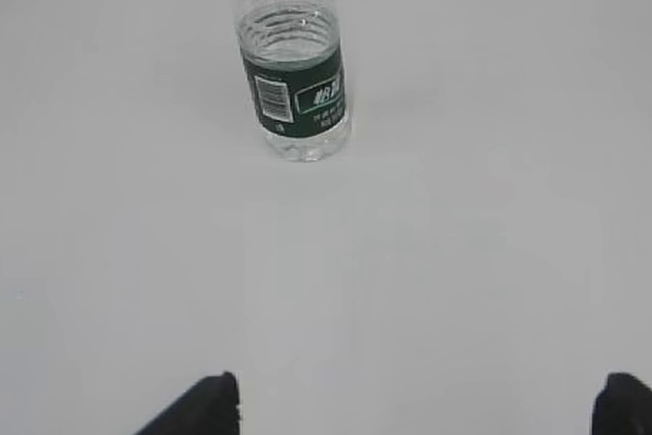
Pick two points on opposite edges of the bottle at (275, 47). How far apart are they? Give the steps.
Physical span ≈ 5.7 cm
Edges: (240, 52), (339, 40)
Apparent span = √((339 − 240)² + (52 − 40)²) = 100 px
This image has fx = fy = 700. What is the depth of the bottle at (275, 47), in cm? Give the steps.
Depth = focal length × physical span / apparent span = 700 × 5.7 / 100 = 39.9 cm
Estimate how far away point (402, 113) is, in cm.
48.7
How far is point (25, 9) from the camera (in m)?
0.54
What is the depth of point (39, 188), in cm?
43.2
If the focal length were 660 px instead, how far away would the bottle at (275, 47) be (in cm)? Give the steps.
Depth = focal length × physical span / apparent span = 660 × 5.7 / 100 = 37.6 cm
